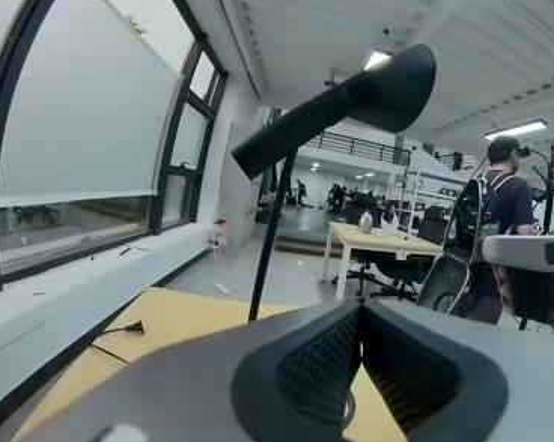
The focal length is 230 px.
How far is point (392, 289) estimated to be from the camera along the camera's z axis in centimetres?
234.8

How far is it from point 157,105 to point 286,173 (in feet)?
7.62

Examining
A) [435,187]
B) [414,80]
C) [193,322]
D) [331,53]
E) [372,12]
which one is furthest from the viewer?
[435,187]

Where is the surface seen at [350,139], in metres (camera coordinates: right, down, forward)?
(1.512, -1.781, 4.502)

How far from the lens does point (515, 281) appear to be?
0.455ft

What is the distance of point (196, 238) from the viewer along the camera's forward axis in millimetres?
2892

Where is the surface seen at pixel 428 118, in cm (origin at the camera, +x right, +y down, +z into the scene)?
(274.1, -193.9, 328.6)

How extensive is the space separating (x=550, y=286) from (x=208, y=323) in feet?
2.15

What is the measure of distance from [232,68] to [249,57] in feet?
1.11

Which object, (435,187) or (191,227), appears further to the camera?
(435,187)

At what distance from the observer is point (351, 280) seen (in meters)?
2.80

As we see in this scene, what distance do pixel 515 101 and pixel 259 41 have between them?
3.69 metres

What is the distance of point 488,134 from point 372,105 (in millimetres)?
4146

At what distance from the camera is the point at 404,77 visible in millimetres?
219

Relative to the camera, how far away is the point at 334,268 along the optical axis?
3.23 metres

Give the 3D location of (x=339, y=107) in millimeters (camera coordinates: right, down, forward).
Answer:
(72, -142, 253)

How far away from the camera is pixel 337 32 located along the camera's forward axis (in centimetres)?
192.0

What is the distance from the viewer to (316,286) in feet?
8.88

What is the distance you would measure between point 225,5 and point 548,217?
10.965 ft

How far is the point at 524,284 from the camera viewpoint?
13.1 centimetres

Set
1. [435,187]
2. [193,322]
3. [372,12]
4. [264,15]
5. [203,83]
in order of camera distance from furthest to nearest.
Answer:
[435,187], [203,83], [264,15], [372,12], [193,322]

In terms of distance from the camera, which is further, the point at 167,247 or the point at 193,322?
the point at 167,247

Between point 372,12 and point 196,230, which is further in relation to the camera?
point 196,230
